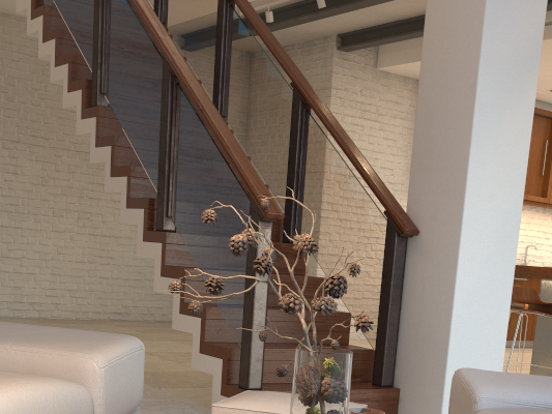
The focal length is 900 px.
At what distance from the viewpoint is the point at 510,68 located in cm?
493

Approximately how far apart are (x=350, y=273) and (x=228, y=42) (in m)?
5.28

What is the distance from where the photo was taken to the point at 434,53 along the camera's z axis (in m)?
5.10

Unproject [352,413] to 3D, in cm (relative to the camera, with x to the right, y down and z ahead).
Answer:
(18, 49, 216)

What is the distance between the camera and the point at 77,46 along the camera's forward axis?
693 centimetres

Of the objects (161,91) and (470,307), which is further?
(161,91)

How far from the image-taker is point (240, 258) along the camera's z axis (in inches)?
186

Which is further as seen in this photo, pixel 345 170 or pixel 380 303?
pixel 345 170

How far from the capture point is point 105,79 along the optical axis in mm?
6265

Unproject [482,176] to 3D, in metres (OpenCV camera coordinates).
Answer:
(1.07, -0.16, 4.84)

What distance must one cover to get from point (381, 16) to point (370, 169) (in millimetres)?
3803

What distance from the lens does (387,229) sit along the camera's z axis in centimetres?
511

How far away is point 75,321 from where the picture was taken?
373 inches

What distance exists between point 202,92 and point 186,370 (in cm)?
204

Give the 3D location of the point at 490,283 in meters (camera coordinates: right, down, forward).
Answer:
(1.16, 0.40, 4.90)

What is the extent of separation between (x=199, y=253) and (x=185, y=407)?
857mm

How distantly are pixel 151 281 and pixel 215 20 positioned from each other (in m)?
4.00

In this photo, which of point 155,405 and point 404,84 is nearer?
point 155,405

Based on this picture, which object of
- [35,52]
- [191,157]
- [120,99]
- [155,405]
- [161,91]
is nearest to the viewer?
[155,405]

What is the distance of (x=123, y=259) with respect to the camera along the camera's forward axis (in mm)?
10062

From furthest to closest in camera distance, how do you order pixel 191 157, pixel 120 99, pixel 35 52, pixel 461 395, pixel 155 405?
pixel 35 52 → pixel 120 99 → pixel 191 157 → pixel 155 405 → pixel 461 395

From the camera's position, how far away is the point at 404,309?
5060mm

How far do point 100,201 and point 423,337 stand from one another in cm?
572
